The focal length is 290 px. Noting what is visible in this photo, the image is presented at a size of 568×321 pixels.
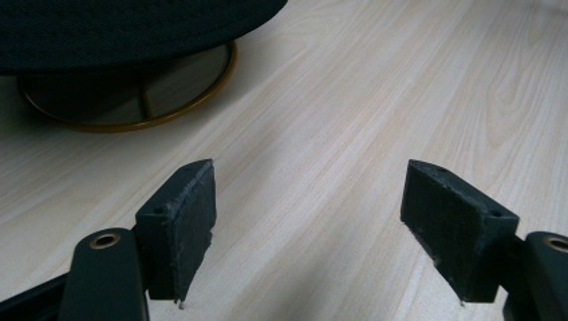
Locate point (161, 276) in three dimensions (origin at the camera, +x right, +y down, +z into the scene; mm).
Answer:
(-30, 28, 70)

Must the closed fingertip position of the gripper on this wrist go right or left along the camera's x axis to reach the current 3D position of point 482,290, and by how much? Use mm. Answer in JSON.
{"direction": "right", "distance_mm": 38}

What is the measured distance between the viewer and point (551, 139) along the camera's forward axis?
0.662 feet

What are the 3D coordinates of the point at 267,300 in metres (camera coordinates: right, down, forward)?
(-0.008, 0.065, 0.134)

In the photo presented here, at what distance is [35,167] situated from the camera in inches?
6.72

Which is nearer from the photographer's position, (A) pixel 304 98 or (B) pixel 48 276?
(B) pixel 48 276

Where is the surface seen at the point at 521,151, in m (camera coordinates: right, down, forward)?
(0.160, -0.006, 0.194)

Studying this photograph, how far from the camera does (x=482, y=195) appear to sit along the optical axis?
7.3 centimetres

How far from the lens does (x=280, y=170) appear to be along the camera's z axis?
177 mm

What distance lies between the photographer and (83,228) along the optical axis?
15.1cm

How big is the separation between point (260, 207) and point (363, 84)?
0.132 m

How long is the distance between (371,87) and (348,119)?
0.042m

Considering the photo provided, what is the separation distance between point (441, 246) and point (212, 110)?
168 mm

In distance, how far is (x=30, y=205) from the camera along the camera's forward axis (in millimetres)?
157

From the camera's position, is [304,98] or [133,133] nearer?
[133,133]

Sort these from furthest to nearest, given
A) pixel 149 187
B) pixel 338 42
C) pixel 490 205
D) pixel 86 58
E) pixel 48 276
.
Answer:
pixel 338 42
pixel 149 187
pixel 48 276
pixel 86 58
pixel 490 205

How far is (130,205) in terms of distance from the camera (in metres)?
0.159

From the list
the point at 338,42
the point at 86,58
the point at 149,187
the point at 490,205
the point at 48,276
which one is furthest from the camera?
the point at 338,42

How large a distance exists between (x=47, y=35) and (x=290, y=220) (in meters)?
0.129

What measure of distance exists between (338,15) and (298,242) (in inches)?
9.39

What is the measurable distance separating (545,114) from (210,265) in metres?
0.259

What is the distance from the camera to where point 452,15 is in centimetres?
30.1

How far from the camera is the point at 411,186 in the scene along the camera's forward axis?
92 millimetres

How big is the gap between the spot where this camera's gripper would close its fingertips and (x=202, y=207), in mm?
43

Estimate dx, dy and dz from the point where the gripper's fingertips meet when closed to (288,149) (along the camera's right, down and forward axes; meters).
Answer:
(-0.007, -0.015, 0.074)

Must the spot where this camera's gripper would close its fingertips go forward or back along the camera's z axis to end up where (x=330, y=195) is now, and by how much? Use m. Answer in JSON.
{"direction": "forward", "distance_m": 0.055}

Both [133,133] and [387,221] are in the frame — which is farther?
[133,133]
